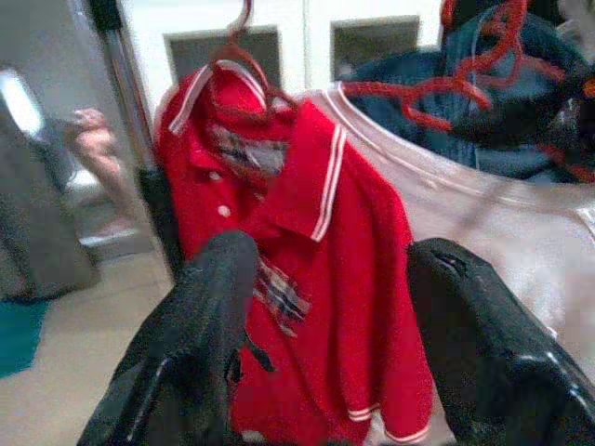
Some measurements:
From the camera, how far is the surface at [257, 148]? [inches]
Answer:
Close to 15.2 in.
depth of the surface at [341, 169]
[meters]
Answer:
About 0.315 m from the camera.
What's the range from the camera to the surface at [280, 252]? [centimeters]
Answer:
Approximately 40.6 cm.
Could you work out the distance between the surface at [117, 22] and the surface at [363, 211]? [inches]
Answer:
About 9.9 in, straight-line.
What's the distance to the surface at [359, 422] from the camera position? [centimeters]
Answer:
Its depth is about 43.3 cm.
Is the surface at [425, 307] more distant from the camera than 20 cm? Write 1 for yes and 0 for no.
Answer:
0
